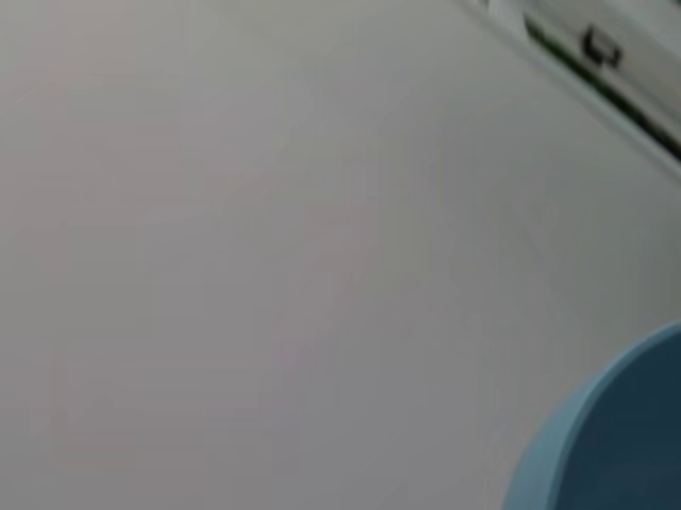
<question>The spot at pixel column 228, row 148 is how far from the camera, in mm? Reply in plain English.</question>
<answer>The spot at pixel column 228, row 148 is at a depth of 590 millimeters.</answer>
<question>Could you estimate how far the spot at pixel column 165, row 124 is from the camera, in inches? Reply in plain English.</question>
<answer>The depth of the spot at pixel column 165, row 124 is 22.9 inches.</answer>
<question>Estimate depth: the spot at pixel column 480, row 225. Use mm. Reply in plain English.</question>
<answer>The spot at pixel column 480, row 225 sits 661 millimeters from the camera.</answer>
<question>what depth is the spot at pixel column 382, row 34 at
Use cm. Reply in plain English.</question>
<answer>The spot at pixel column 382, row 34 lies at roughly 81.6 centimeters from the camera.</answer>
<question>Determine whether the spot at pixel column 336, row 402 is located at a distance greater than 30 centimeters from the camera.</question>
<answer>yes</answer>
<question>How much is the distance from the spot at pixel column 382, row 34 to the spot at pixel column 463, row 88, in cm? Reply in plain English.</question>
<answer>The direct distance between the spot at pixel column 382, row 34 and the spot at pixel column 463, row 88 works out to 12.3 centimeters.</answer>
